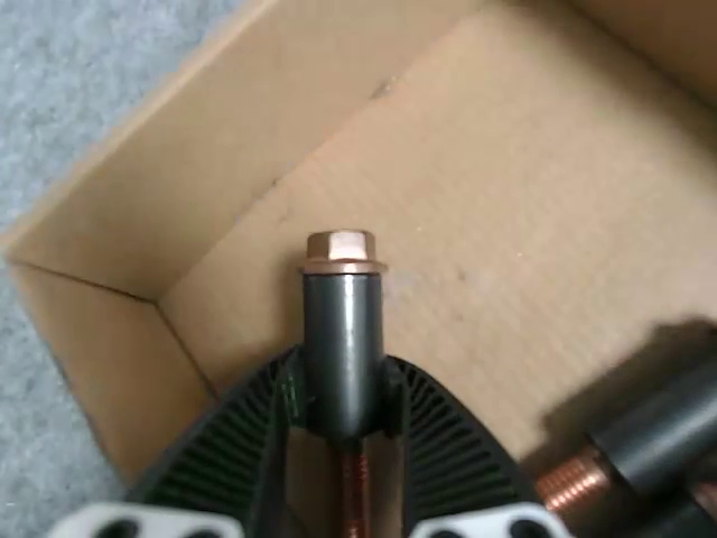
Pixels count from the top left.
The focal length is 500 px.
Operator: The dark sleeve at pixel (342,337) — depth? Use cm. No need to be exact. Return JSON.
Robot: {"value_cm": 11}
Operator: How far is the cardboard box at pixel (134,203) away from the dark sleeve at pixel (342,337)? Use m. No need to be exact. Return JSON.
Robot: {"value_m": 0.06}
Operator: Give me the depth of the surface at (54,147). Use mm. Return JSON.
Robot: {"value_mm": 195}
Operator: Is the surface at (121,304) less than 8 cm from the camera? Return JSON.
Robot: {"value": false}
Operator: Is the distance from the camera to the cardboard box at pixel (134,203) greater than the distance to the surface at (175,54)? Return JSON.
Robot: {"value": false}
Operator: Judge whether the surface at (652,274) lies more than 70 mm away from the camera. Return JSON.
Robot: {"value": true}
